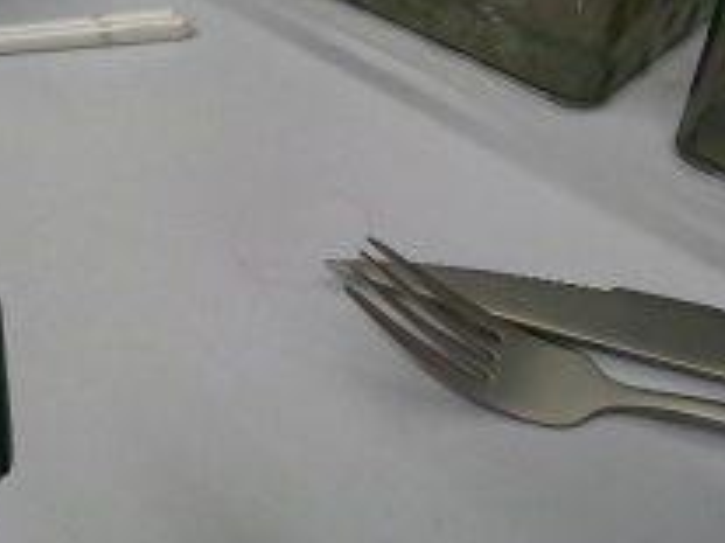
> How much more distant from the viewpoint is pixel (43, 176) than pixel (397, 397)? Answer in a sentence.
The front-to-back separation from pixel (397, 397) back to pixel (43, 176) is 0.061 metres.
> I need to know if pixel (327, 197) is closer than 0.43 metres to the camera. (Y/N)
Y
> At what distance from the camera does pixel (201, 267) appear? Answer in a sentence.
The distance from the camera to pixel (201, 267) comes out to 0.207 metres.
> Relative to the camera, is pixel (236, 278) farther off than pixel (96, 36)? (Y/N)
N
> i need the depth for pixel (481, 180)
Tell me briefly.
The depth of pixel (481, 180) is 0.224 metres.
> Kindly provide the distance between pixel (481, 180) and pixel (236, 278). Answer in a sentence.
The segment joining pixel (481, 180) and pixel (236, 278) has a length of 0.076 metres.
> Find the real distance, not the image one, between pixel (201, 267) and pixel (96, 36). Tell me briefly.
The distance from pixel (201, 267) to pixel (96, 36) is 0.139 metres.
